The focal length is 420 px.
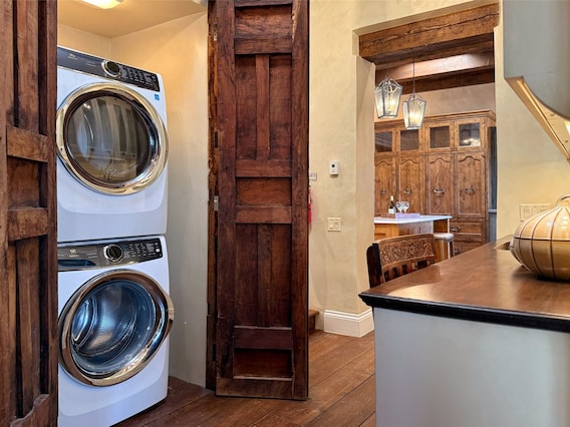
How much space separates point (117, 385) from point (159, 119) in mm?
1339

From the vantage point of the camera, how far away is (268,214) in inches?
93.9

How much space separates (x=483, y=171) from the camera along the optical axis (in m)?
6.22

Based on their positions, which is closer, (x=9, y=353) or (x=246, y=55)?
(x=9, y=353)

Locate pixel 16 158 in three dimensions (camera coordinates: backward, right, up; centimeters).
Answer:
(-109, -68, 14)

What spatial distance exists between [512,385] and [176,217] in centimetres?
216

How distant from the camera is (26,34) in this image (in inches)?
44.1

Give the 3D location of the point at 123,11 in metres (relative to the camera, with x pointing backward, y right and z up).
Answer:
(-2.54, -0.96, 1.21)

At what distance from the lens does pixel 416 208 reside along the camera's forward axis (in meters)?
6.82

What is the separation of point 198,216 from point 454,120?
204 inches

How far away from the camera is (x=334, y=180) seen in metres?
3.52

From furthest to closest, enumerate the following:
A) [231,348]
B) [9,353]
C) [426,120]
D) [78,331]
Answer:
1. [426,120]
2. [231,348]
3. [78,331]
4. [9,353]

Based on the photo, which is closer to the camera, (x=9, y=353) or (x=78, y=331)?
(x=9, y=353)

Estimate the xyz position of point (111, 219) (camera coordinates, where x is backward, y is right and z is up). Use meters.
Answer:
(-2.01, -0.82, -0.03)

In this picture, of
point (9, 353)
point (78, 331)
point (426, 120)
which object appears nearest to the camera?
point (9, 353)

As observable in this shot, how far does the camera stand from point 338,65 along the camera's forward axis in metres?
3.51

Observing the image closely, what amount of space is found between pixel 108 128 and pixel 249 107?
765 millimetres

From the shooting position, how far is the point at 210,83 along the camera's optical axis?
8.17 ft

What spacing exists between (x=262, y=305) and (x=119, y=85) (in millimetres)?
1377

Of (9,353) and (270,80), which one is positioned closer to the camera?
(9,353)

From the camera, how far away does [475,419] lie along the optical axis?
0.92 meters

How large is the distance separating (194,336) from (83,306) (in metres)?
0.75

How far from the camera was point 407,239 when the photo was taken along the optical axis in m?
1.75
